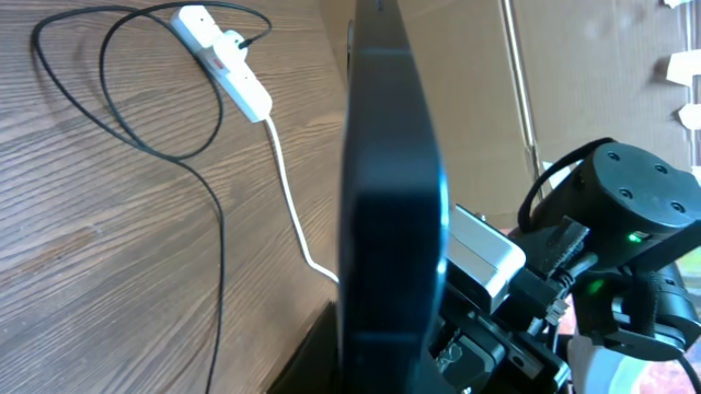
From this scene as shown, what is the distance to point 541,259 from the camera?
153mm

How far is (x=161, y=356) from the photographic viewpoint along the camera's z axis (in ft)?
1.43

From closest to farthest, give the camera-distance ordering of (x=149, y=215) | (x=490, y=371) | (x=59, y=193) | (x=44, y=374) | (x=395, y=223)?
(x=395, y=223) → (x=490, y=371) → (x=44, y=374) → (x=59, y=193) → (x=149, y=215)

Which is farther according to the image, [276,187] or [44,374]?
[276,187]

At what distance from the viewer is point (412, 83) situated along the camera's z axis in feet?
0.21

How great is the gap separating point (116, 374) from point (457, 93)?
868mm

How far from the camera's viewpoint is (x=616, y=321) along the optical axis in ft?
0.76

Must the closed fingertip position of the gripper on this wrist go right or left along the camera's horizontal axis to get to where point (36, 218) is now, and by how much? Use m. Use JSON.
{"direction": "left", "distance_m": 0.310}

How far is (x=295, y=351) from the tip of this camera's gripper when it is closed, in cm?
61.8

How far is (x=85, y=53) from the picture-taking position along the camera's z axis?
0.41 metres

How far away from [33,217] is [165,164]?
0.16 metres

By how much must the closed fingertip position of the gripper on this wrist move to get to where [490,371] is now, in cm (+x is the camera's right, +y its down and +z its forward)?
(7.1, 5.4, 8.2)

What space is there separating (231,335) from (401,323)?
55.0cm

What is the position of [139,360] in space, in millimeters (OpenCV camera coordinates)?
(-247, 190, 411)

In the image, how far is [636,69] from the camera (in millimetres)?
756

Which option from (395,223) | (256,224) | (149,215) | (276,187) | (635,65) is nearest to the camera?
(395,223)

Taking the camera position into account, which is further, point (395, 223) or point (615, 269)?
point (615, 269)

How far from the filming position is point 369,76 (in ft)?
0.22

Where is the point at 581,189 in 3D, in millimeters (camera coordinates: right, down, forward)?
(126, -4, 195)

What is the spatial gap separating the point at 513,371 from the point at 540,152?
82.2cm

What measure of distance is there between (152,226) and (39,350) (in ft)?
0.54

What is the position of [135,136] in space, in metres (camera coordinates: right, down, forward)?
(-0.274, -0.077, 0.447)

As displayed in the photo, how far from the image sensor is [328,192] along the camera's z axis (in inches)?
33.05

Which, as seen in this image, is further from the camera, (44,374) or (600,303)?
(44,374)

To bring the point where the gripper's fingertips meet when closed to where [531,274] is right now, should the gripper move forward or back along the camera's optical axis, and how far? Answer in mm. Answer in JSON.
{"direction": "forward", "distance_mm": 53}

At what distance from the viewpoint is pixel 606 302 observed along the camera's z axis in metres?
0.24

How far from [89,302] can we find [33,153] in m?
0.16
